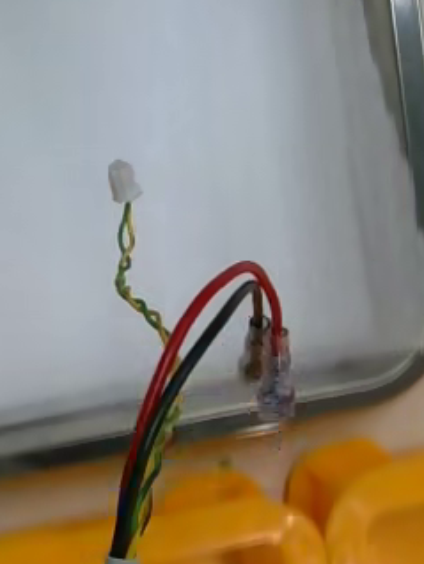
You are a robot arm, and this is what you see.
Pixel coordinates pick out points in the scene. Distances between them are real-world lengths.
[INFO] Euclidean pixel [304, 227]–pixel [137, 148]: 7.6 cm
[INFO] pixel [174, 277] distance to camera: 29.3 cm
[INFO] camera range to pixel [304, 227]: 30.3 cm
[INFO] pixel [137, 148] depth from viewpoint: 28.9 cm
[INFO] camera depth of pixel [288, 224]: 30.2 cm
